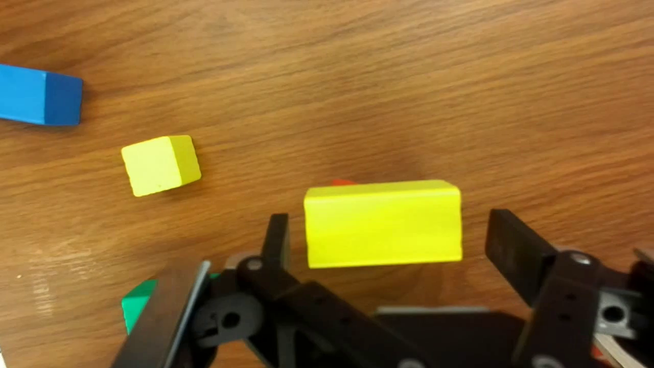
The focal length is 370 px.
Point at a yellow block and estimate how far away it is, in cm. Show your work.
Position in the image: (382, 224)
Opposite edges: (305, 227), (461, 220)
Size in pixels = sqrt((461 - 305)**2 + (227 - 220)**2) = 156 px
Real size ~ 6.5 cm
Distance from the camera = focal length * real size / size in pixels = 370 * 6.5 / 156 = 15.4 cm
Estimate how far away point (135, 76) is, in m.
0.23
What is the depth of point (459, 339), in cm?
8.6
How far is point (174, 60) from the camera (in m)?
0.23
